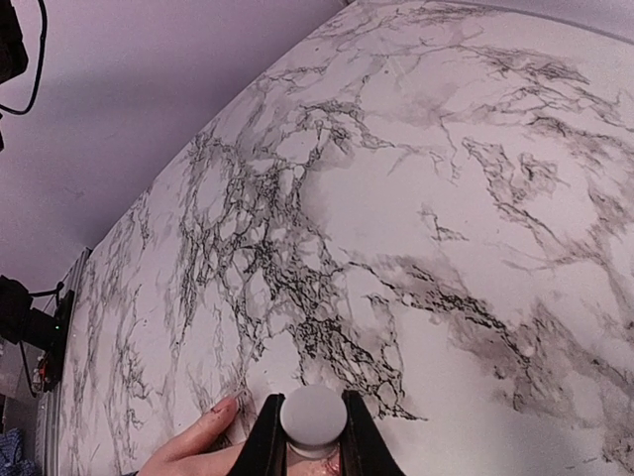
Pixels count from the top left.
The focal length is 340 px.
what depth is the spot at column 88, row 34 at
40.7 centimeters
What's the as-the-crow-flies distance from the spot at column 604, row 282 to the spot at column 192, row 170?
45.1 centimeters
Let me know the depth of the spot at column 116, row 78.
46.8 centimeters
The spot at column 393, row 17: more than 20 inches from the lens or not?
No
